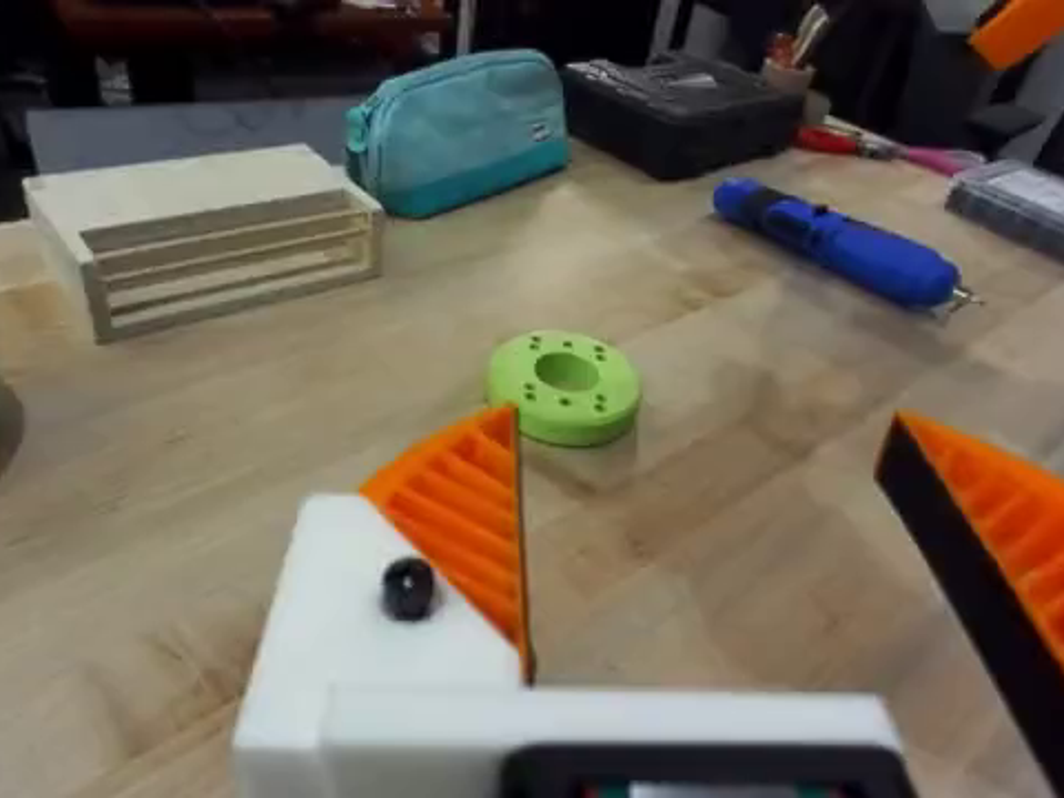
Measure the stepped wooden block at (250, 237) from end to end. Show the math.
Actual size ≈ 19.1 cm
Edge pixels: (52, 262), (379, 221)
Apparent size = √((379 - 52)² + (262 - 221)²) = 330 px
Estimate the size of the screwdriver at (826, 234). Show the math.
Actual size ≈ 22.5 cm
Edge pixels: (718, 184), (971, 303)
Apparent size = √((971 - 718)² + (303 - 184)²) = 280 px
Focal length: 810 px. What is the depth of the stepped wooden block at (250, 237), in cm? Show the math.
Depth = focal length · actual size / apparent size = 810 · 19.1 / 330 = 46.9 cm
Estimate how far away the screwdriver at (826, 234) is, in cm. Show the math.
Depth = focal length · actual size / apparent size = 810 · 22.5 / 280 = 65.1 cm
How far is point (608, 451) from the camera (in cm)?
44.2
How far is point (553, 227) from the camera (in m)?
0.65
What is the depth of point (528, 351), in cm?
47.1
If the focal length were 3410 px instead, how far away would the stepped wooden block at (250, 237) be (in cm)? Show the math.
Depth = focal length · actual size / apparent size = 3410 · 19.1 / 330 = 197.4 cm
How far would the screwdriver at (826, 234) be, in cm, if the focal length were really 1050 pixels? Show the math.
Depth = focal length · actual size / apparent size = 1050 · 22.5 / 280 = 84.4 cm
